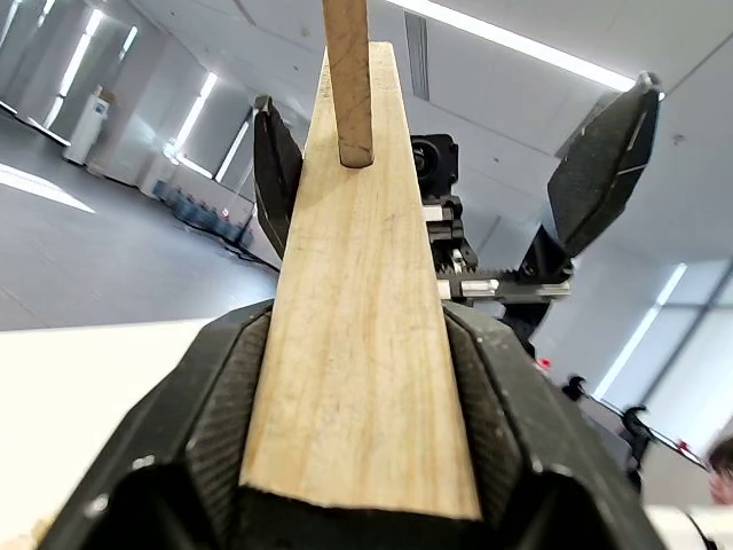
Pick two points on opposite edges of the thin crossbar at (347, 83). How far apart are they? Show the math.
Actual size ~ 1.1 cm
Edge pixels: (331, 84), (369, 83)
Size in pixels = sqrt((369 - 331)**2 + (84 - 83)**2) = 38 px
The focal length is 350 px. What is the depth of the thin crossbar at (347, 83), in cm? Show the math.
Depth = focal length * actual size / size in pixels = 350 * 1.1 / 38 = 10.1 cm
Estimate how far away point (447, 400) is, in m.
0.068
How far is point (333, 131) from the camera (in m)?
0.126
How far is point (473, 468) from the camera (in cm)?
6.2
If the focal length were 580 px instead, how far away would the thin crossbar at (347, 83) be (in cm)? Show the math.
Depth = focal length * actual size / size in pixels = 580 * 1.1 / 38 = 16.8 cm
